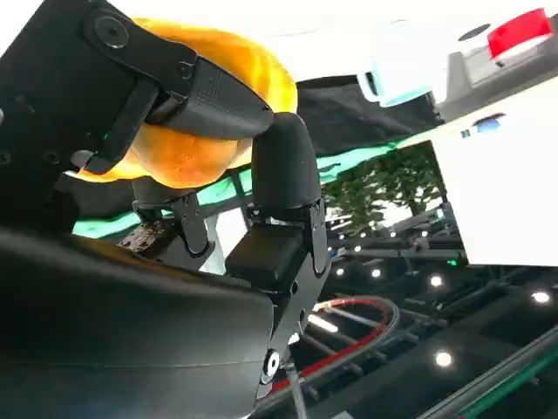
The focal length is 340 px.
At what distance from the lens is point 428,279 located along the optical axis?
5.478m

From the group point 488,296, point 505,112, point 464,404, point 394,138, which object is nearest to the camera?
point 394,138

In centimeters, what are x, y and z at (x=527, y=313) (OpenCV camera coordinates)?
(274.5, 112.7, 375.0)

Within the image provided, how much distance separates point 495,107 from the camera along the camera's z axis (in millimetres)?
1915

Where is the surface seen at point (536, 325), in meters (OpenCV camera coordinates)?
(2.745, 1.206, 3.609)

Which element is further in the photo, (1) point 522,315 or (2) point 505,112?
(1) point 522,315

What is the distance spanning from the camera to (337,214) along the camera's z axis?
15.852ft

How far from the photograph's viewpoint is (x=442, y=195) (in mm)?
4589

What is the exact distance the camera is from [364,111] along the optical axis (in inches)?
40.67

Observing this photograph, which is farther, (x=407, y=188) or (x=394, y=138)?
(x=407, y=188)

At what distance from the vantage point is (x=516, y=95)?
1.748 meters

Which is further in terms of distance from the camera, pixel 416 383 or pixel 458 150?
pixel 416 383

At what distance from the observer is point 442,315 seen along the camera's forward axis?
4.448 metres

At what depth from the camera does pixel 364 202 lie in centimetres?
475.1

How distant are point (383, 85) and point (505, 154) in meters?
2.187

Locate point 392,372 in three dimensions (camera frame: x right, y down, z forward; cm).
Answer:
(115.1, 162.9, 345.2)

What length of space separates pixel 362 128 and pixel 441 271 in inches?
201.95

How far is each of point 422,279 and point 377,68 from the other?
567.6 centimetres

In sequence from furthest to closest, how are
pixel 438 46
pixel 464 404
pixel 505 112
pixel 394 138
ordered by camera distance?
1. pixel 464 404
2. pixel 505 112
3. pixel 394 138
4. pixel 438 46

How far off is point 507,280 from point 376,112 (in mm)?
4758

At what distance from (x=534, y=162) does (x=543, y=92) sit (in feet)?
1.616

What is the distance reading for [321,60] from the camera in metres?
0.507

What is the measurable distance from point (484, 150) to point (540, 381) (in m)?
2.127
